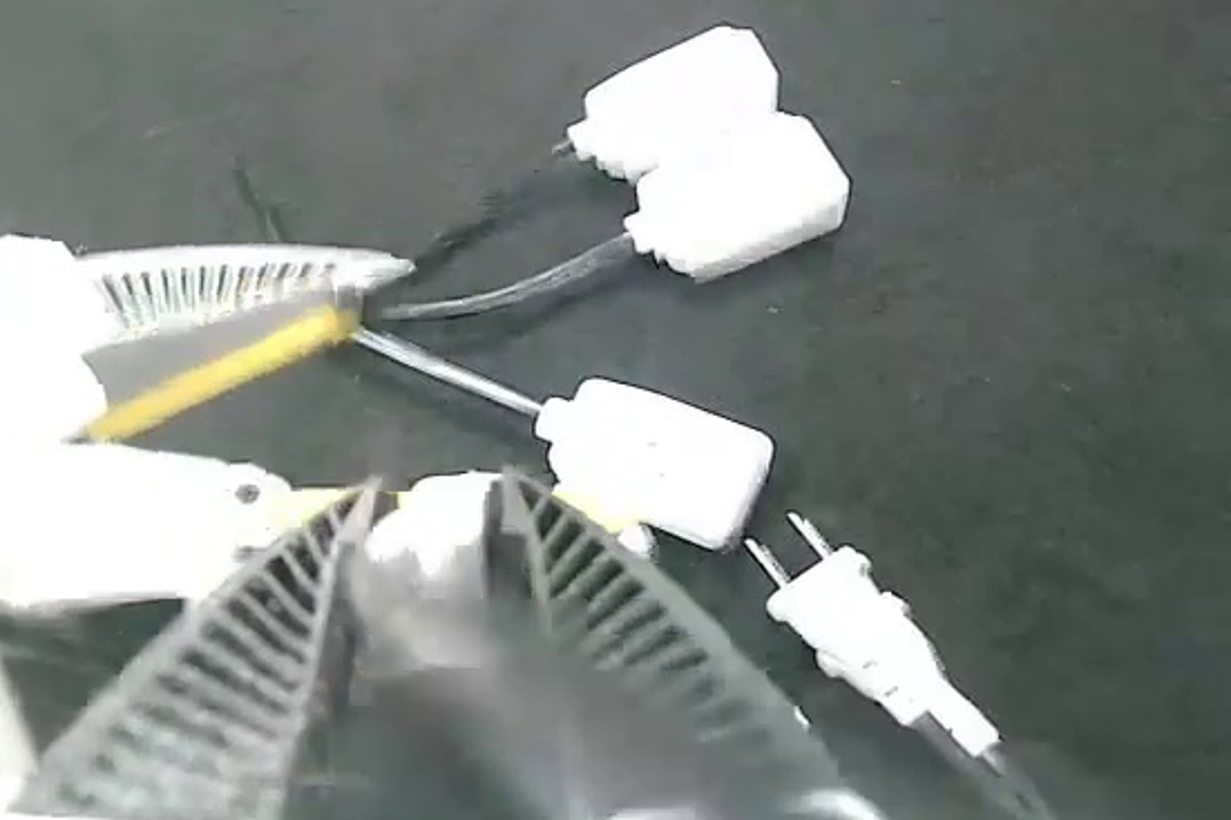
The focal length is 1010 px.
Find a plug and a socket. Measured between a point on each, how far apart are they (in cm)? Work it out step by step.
Plug: at (852, 631), depth ≈ 23.3 cm
Socket: at (655, 459), depth ≈ 25.6 cm
Difference in the image plane ≈ 5.6 cm
Depth difference = 25.6 − 23.3 = 2.3 cm
Straight-line distance = √(difference in the image plane² + depth difference²) = √(5.6² + 2.3²) = 6.1 cm
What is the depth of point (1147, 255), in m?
0.28
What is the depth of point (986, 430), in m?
0.27
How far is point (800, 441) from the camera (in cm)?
27.2
